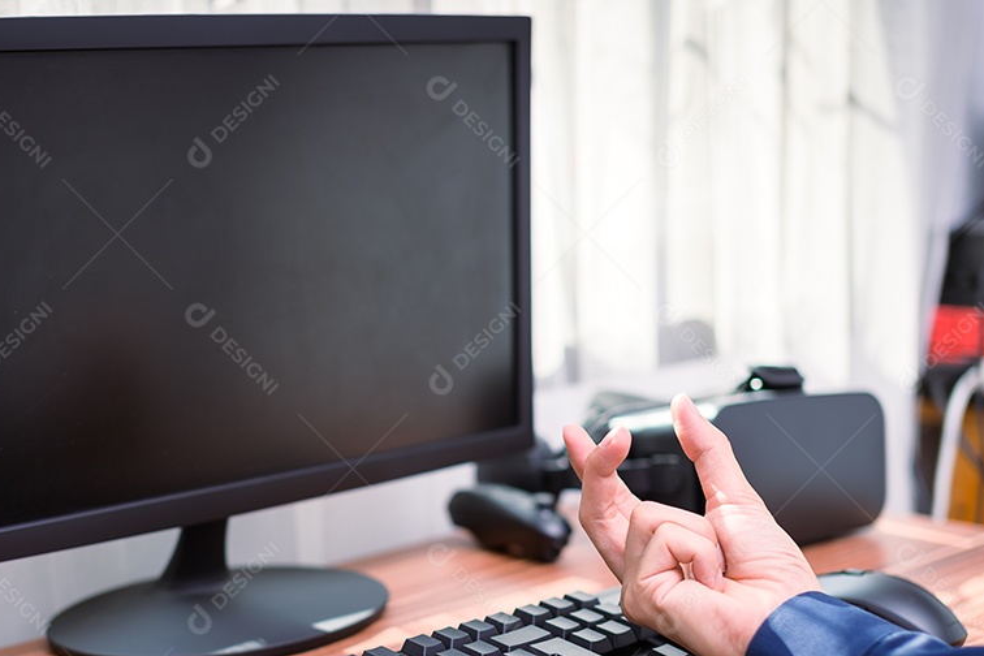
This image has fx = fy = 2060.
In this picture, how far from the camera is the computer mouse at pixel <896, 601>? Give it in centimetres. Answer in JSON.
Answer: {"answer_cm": 124.3}
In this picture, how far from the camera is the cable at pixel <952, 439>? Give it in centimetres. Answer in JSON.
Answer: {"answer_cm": 215.5}
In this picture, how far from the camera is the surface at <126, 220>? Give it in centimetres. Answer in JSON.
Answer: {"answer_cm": 125.6}
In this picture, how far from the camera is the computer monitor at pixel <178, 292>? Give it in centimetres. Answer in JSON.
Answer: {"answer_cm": 128.7}
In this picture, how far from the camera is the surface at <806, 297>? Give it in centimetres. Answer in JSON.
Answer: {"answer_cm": 207.4}
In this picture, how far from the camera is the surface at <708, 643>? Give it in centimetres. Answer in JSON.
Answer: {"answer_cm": 115.6}
